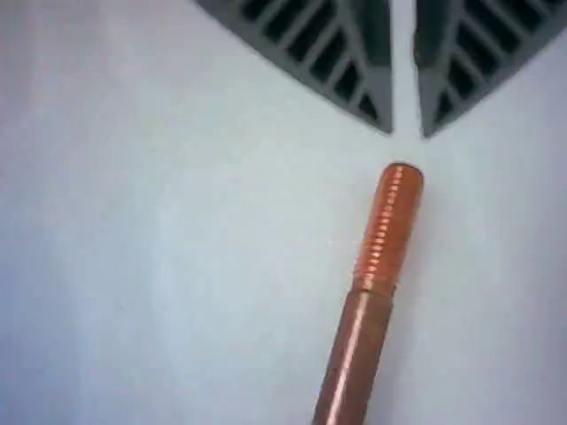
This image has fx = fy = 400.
In this image, is the surface at 563,102 over 10 inches away from the camera? Return a boolean.
false

